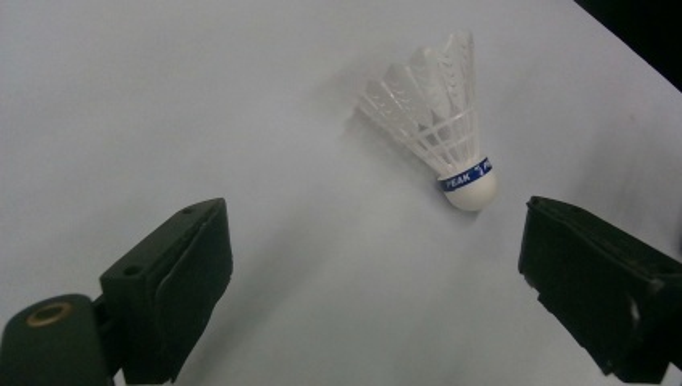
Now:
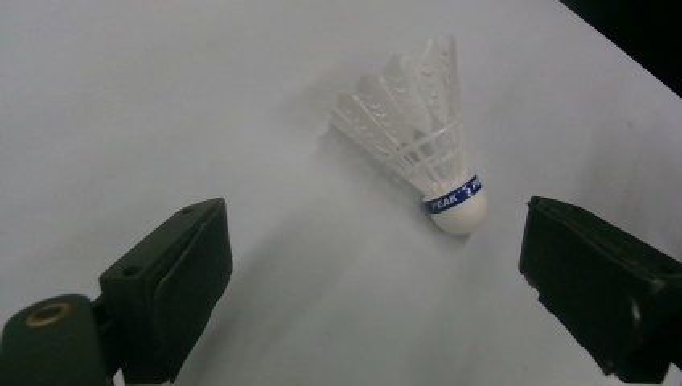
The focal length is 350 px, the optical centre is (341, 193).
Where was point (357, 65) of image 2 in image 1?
[379, 55]
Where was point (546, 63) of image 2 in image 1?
[554, 58]
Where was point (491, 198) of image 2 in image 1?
[500, 180]
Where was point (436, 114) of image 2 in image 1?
[454, 101]
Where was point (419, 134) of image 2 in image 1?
[437, 119]
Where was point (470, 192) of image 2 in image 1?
[482, 172]
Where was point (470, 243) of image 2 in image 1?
[479, 220]
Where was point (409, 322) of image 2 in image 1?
[424, 286]
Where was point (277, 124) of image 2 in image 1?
[308, 108]
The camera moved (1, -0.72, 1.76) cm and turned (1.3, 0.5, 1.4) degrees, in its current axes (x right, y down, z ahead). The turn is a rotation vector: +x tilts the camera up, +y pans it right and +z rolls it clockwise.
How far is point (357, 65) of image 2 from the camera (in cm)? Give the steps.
Same point in image 1: (379, 55)
Lens distortion: small
With the camera's turn undone = (379, 55) rotated by (-1.3, -0.5, -1.4) degrees = (372, 63)
Disparity in x = 372 - 357 = 15 px
Pixels from centre = 372 - 341 = 31 px
Depth = (focal length * move right - pixels from centre * move ahead) / disparity = (350 * 1 - 31 * 1.76) / 15 = (350 - 54.56) / 15 = 295.44 / 15 = 19.7 cm
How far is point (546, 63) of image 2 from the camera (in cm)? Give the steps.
Same point in image 1: (554, 58)
Lens distortion: small
With the camera's turn undone = (554, 58) rotated by (-1.3, -0.5, -1.4) degrees = (545, 63)
Disparity in x = 545 - 546 = -1 px, too small to triangulate
Depth by eye ≈ 25.2 cm
